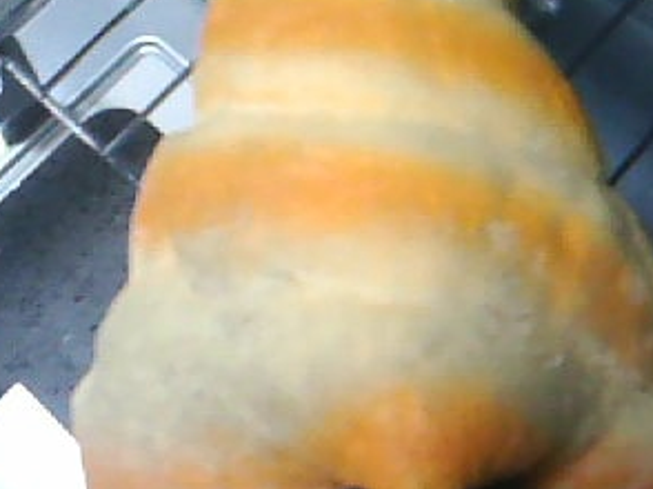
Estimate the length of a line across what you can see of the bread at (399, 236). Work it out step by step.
Physical size ≈ 5.7 cm
Endpoints: (110, 308), (606, 186)
Apparent size = √((606 − 110)² + (308 − 186)²) = 511 px
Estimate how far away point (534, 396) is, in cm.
11.0
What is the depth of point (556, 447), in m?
0.113
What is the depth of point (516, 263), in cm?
11.2
